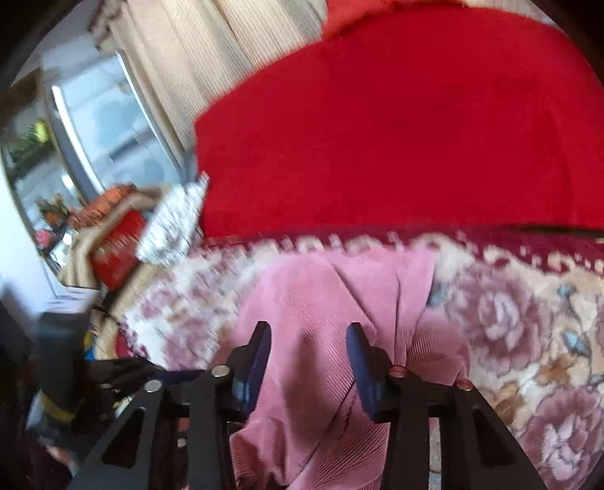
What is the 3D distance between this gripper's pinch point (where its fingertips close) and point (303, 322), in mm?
36

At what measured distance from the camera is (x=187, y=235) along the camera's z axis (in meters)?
0.684

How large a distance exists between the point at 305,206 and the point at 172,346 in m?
0.392

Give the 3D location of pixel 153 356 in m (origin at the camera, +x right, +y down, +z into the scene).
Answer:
(-0.284, 0.170, 0.341)

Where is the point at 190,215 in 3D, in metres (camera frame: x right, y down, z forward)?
(-0.392, -0.172, 0.706)

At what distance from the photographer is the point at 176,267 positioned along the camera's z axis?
0.638 m

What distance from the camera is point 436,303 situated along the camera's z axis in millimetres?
200

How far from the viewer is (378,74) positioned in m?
0.340

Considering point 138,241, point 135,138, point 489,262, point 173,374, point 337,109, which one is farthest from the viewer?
point 135,138

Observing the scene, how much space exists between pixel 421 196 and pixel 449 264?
6.64 inches

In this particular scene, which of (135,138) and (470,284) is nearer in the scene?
(470,284)

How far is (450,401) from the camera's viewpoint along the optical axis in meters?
0.061

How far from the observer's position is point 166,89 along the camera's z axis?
2.565ft

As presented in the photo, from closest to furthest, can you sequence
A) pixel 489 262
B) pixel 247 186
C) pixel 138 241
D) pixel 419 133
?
pixel 489 262
pixel 419 133
pixel 247 186
pixel 138 241

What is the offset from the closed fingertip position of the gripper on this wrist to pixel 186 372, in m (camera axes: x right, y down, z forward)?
(-0.111, 0.063, 0.048)

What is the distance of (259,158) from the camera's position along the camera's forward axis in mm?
564

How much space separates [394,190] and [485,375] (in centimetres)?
33.6

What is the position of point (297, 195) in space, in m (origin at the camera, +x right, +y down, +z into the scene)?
(-0.018, -0.158, 0.507)

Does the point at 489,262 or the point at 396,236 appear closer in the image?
the point at 489,262

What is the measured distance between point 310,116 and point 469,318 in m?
0.505

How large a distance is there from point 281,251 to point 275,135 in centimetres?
32.2

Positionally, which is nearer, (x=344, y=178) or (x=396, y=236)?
(x=396, y=236)

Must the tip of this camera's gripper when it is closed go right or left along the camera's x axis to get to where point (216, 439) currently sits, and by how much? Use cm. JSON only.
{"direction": "left", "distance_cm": 2.5}

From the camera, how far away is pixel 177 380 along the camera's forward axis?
167 millimetres

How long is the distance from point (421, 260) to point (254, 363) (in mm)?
176

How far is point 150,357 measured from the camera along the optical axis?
34.4cm

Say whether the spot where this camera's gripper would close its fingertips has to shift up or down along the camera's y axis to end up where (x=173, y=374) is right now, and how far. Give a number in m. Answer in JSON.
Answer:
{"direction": "down", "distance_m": 0.062}
